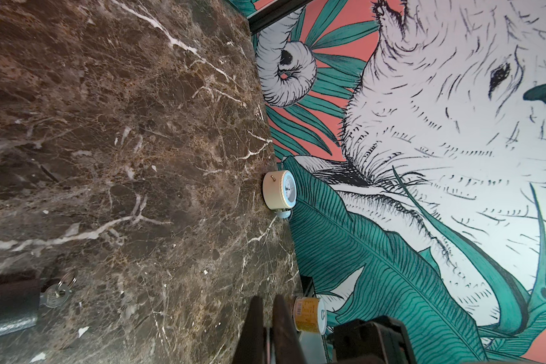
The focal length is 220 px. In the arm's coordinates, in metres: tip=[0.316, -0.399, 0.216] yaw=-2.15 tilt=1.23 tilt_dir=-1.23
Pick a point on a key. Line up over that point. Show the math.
Key: pixel (55, 294)
Spot straight below the gripper: (62, 294)
Offset right in the picture ≈ -0.004 m
Offset up in the picture ≈ -0.001 m
Picture right, in the arm's axes = (cos(yaw), sin(yaw)) = (cos(-2.15), sin(-2.15)) = (-0.547, -0.837)
Picture up, in the arm's axes = (-sin(yaw), cos(yaw)) = (0.837, -0.547)
Move = offset right × picture right + offset up × picture up = -0.004 × (-0.547, -0.837) + (-0.001) × (0.837, -0.547) = (0.001, 0.004) m
New position = tip + move = (0.316, -0.399) + (0.001, 0.004) = (0.317, -0.395) m
Length of the move = √(0.001² + 0.004²) = 0.004 m
Lined up before moving (within 0.02 m)? 0.004 < 0.02, so yes
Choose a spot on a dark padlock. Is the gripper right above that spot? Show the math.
Dark padlock: pixel (6, 307)
Spot straight below the gripper: (62, 294)
Offset right in the picture ≈ -0.032 m
Offset up in the picture ≈ -0.006 m
Picture right, in the arm's axes = (cos(yaw), sin(yaw)) = (cos(-2.15), sin(-2.15)) = (-0.547, -0.837)
Picture up, in the arm's axes = (-sin(yaw), cos(yaw)) = (0.837, -0.547)
Move = offset right × picture right + offset up × picture up = -0.032 × (-0.547, -0.837) + (-0.006) × (0.837, -0.547) = (0.012, 0.030) m
New position = tip + move = (0.316, -0.399) + (0.012, 0.030) = (0.328, -0.369) m
Length of the move = √(0.012² + 0.030²) = 0.032 m
Lined up (within 0.02 m)? 0.032 ≥ 0.02, so no
